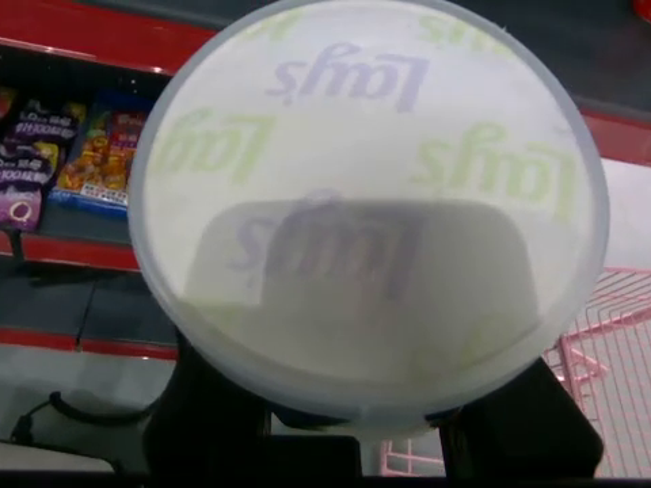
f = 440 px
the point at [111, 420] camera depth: 100.1 cm
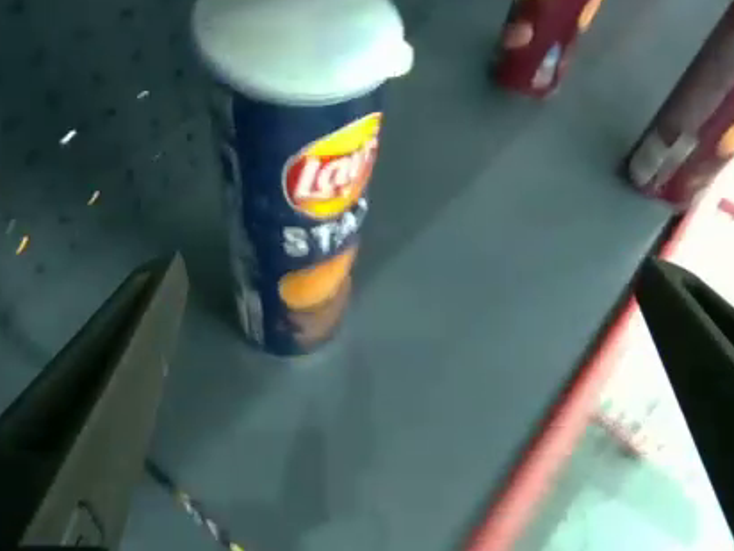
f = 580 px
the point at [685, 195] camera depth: 45.9 cm
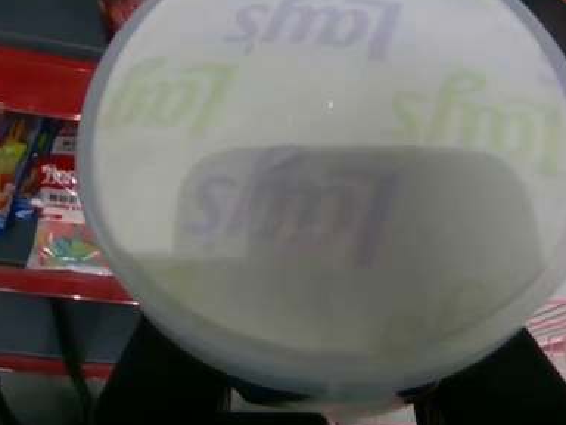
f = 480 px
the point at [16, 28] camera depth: 30.4 cm
